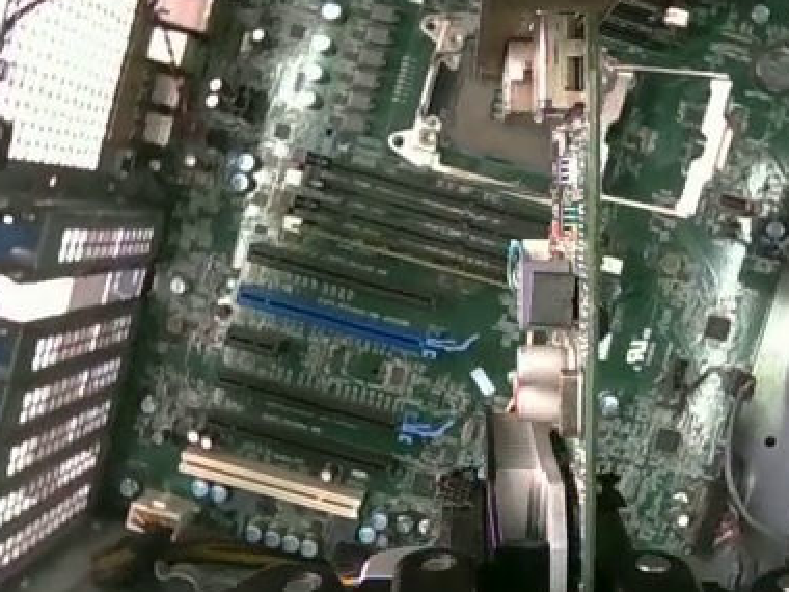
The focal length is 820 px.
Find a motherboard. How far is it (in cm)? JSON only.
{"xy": [358, 187], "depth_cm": 37.8}
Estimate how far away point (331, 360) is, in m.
0.385
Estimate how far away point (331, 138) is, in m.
0.379
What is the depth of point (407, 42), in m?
0.377
